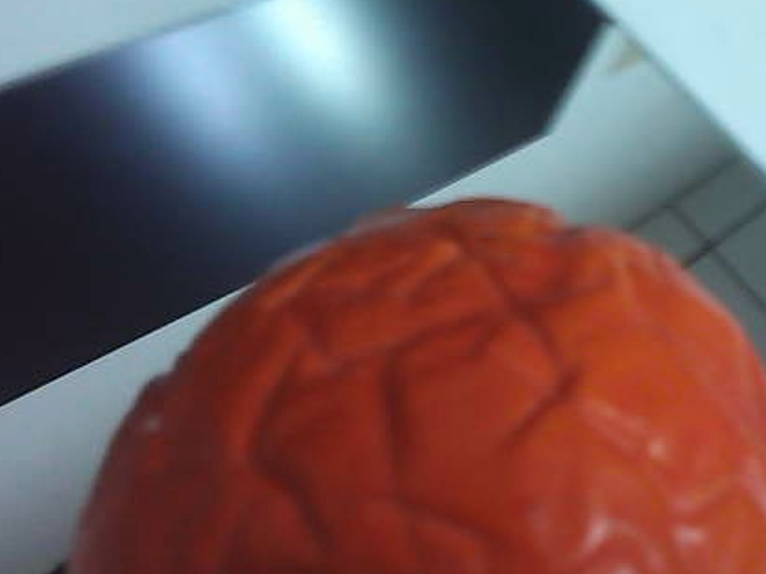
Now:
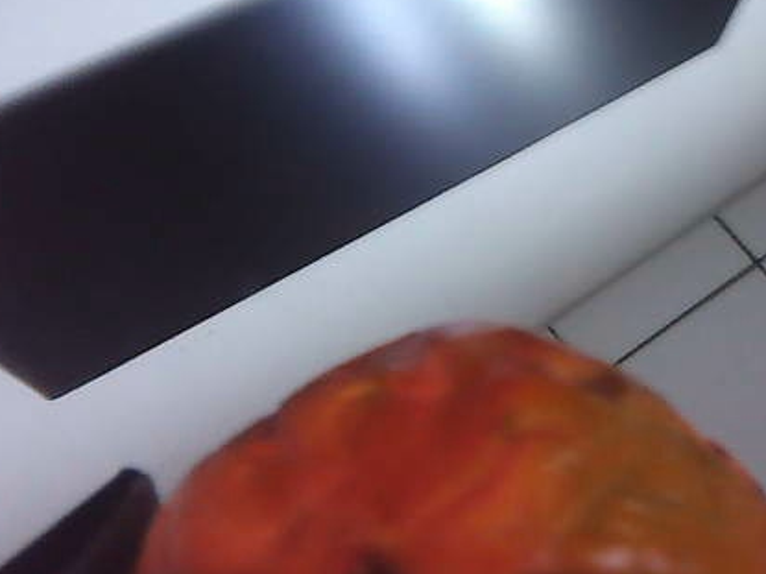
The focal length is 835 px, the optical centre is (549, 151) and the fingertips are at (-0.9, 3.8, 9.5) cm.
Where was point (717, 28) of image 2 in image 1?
[543, 115]
